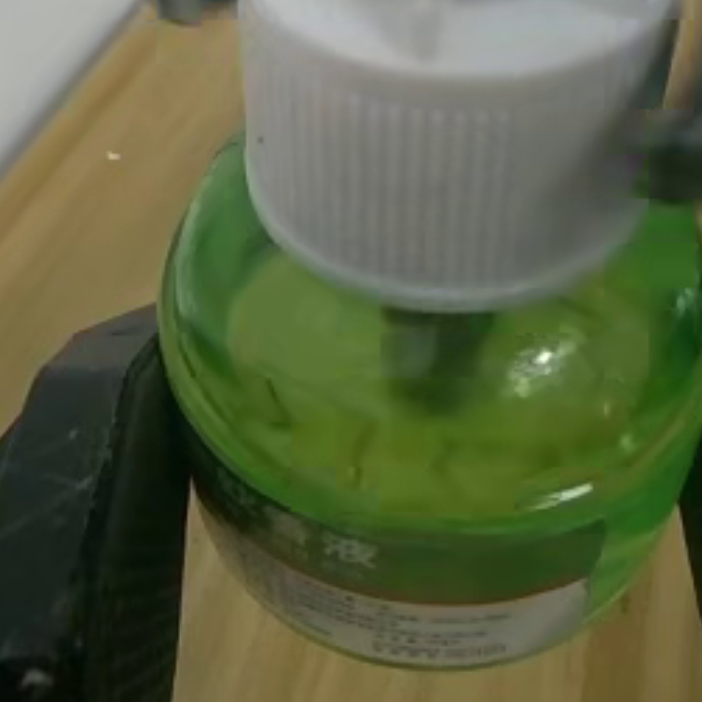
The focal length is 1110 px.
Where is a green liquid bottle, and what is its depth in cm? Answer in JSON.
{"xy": [426, 446], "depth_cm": 6.8}
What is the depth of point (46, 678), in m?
0.06
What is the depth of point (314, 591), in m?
0.08
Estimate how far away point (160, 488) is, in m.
0.08
